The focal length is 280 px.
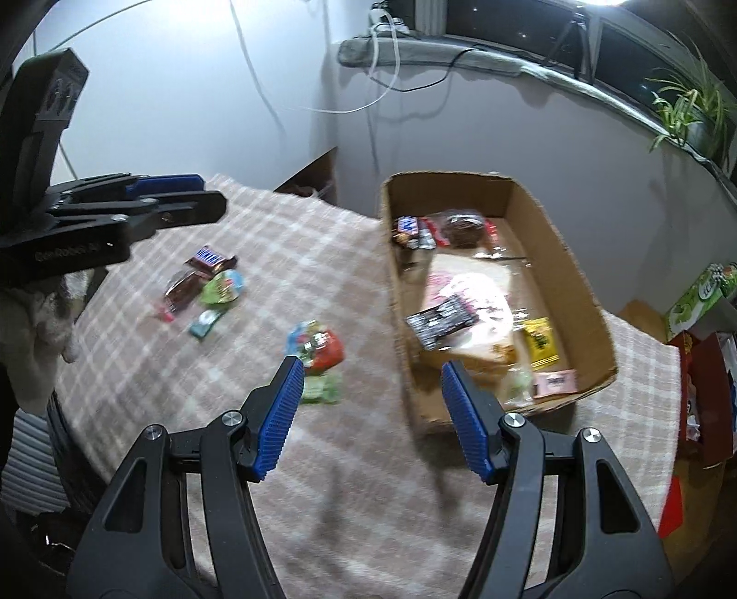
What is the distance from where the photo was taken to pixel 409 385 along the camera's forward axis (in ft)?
0.503

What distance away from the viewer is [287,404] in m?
0.096

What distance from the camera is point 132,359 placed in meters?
0.224

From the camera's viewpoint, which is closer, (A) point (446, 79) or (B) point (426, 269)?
(B) point (426, 269)

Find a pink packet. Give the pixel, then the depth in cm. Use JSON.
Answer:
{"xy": [555, 382], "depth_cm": 19.2}

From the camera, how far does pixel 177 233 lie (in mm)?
343

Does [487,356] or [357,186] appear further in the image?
[357,186]

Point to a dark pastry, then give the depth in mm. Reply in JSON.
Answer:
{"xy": [463, 227], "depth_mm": 278}

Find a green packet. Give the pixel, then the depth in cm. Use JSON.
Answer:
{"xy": [322, 390], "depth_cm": 21.2}

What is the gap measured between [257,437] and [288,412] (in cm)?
2.6

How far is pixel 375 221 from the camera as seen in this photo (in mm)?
336

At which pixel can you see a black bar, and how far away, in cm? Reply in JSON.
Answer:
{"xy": [439, 320], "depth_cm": 18.6}

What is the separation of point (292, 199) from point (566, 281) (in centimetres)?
34.3

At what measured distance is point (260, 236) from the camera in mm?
323

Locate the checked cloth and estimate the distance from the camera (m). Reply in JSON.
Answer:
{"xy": [368, 483], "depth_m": 0.169}

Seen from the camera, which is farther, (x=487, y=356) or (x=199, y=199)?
(x=487, y=356)

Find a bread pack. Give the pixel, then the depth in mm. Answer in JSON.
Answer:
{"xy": [465, 295], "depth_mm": 209}

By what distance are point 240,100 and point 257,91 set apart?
0.043 m

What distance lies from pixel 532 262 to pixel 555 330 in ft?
0.270

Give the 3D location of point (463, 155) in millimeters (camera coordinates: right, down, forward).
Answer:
(212, -308, 568)

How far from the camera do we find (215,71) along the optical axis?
0.322 meters

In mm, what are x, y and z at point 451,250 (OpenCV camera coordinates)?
(85, -42, 289)

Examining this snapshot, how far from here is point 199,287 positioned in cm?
27.7
